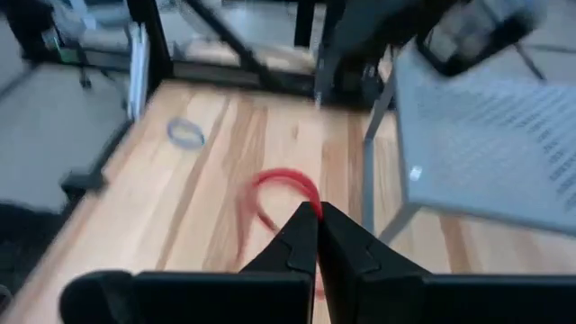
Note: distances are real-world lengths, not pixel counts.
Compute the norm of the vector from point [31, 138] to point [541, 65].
It's about 144 in.
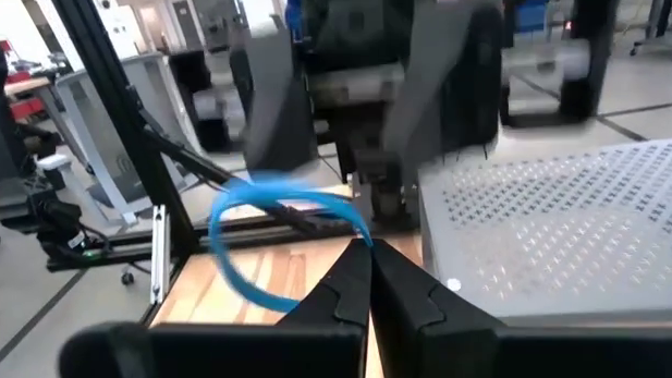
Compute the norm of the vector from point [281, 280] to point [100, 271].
It's about 85 in.
